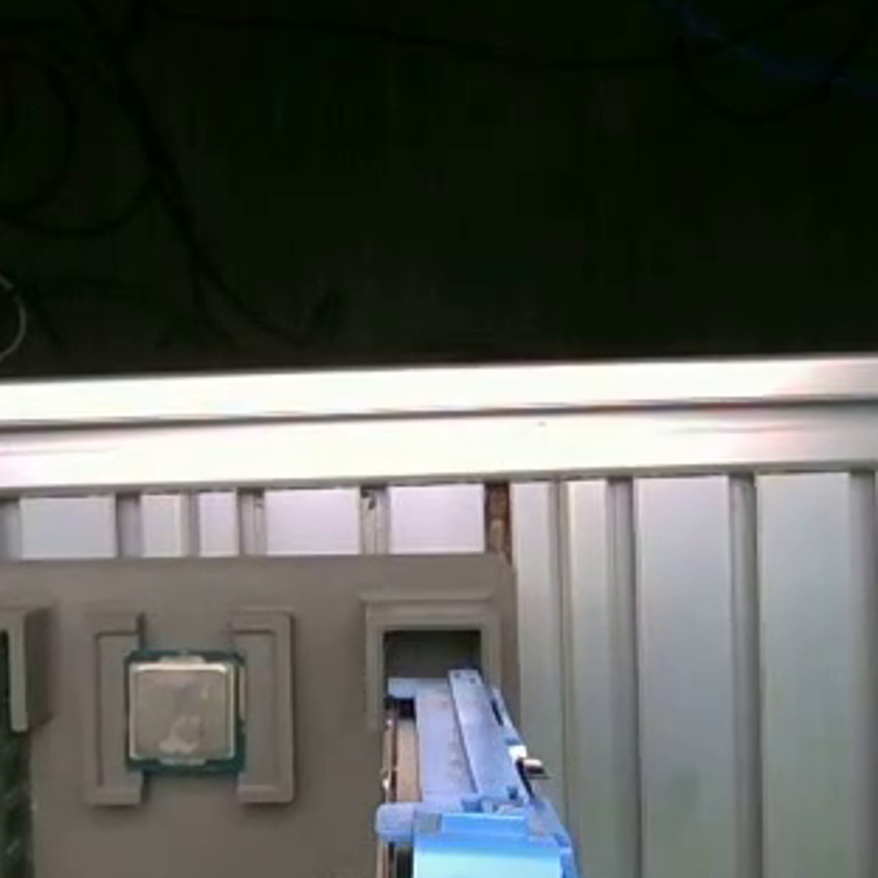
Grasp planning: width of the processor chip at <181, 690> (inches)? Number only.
1.4

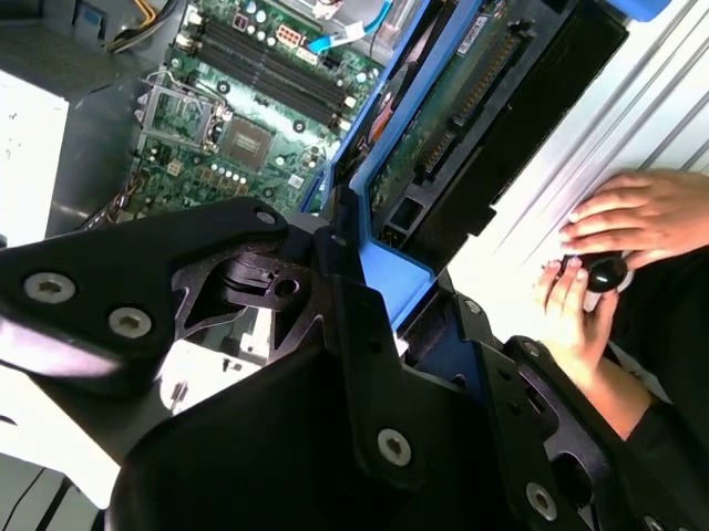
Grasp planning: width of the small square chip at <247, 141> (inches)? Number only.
1.6

